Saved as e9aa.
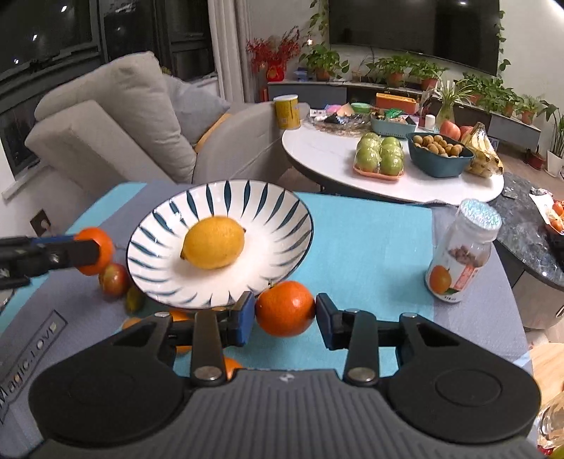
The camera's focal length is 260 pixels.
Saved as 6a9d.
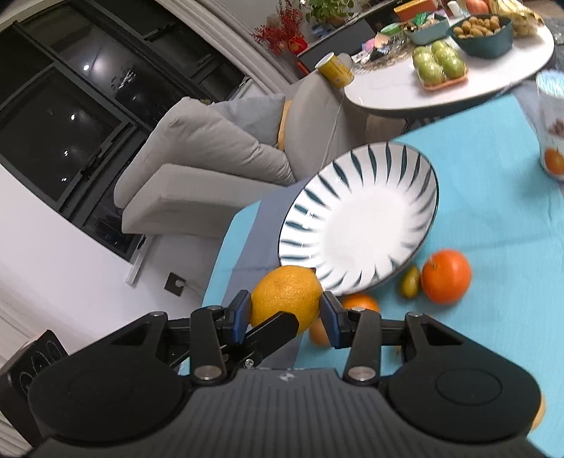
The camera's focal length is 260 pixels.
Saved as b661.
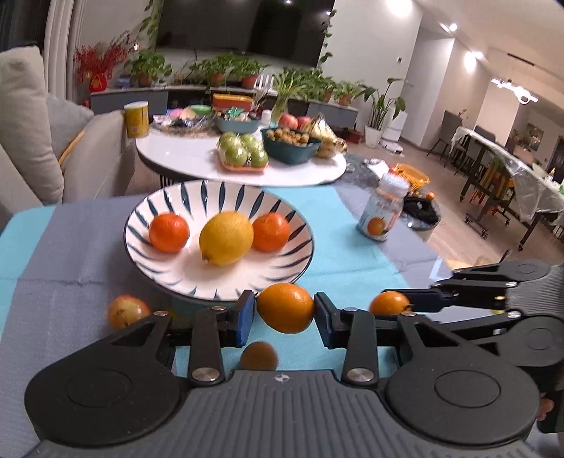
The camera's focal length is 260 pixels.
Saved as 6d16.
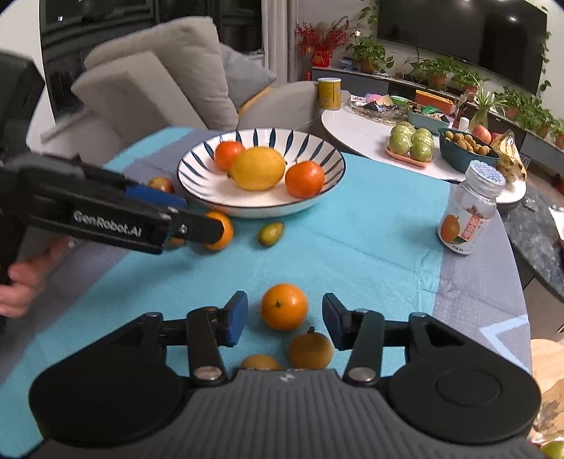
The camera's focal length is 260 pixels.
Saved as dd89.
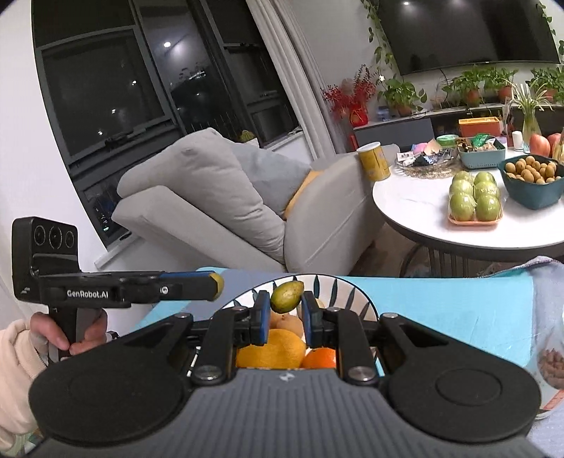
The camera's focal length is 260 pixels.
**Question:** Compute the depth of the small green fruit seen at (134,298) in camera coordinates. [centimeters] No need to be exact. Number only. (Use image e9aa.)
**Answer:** 21

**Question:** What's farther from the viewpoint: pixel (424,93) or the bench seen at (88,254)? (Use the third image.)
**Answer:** pixel (424,93)

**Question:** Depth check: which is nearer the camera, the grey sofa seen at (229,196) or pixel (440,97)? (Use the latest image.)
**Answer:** grey sofa seen at (229,196)

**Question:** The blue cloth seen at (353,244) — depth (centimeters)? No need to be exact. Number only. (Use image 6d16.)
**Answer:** 23

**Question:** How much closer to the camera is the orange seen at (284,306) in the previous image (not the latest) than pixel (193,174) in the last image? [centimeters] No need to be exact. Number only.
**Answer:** 39

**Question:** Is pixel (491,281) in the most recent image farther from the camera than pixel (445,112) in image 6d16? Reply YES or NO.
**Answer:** NO

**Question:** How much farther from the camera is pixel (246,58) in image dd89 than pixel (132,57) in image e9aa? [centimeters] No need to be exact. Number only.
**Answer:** 146

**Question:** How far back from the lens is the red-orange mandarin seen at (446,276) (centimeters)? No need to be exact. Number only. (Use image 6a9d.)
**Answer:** 15

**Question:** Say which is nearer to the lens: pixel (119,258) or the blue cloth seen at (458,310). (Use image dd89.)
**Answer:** blue cloth seen at (458,310)

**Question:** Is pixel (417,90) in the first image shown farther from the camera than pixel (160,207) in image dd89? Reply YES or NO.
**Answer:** YES

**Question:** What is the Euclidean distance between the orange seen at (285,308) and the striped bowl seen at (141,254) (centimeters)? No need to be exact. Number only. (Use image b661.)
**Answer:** 15

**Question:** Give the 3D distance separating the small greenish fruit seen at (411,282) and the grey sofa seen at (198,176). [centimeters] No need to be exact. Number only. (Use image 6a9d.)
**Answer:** 49

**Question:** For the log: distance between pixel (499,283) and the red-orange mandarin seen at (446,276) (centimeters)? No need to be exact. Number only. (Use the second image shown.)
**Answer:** 5

